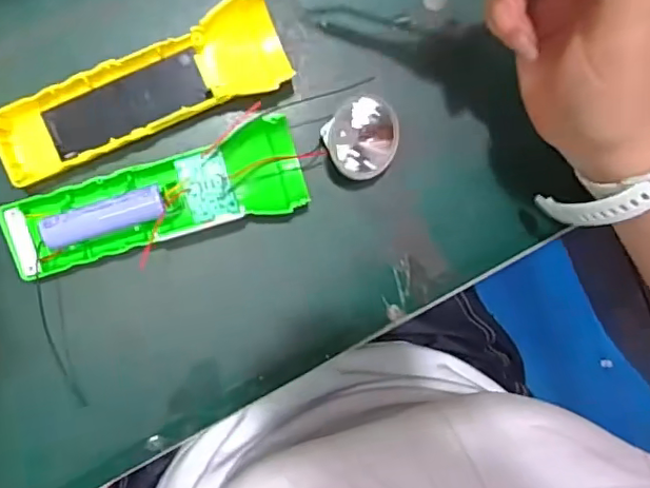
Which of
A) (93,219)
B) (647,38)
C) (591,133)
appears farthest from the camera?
(93,219)

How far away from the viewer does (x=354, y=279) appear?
35.8cm

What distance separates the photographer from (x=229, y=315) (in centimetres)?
35.0

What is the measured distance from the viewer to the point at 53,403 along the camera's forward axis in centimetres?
34.0

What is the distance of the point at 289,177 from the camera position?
0.345 metres

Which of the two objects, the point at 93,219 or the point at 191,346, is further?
the point at 191,346

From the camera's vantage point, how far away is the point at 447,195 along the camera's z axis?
14.27 inches

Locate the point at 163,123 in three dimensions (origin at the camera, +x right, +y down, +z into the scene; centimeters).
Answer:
(-8.8, -6.5, 32.5)

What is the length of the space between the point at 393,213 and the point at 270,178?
7.6 cm

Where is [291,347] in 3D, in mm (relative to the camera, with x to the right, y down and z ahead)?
(-20, 61, 353)

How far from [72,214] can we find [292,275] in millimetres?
126

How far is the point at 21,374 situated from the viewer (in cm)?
33.8

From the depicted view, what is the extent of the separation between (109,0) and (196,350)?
207mm

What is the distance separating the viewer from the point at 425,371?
44.4cm

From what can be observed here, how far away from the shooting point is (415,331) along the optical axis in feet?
1.597

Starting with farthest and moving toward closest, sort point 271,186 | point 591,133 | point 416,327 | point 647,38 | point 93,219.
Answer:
point 416,327
point 271,186
point 93,219
point 591,133
point 647,38

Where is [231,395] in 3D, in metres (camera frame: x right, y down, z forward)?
(-0.056, 0.090, 0.353)

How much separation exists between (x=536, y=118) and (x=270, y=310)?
176 mm

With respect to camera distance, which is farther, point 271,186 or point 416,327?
point 416,327

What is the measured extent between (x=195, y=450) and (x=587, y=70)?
0.353m

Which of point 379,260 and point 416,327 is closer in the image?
point 379,260

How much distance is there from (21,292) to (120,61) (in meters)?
0.142

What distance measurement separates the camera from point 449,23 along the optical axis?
35.5cm
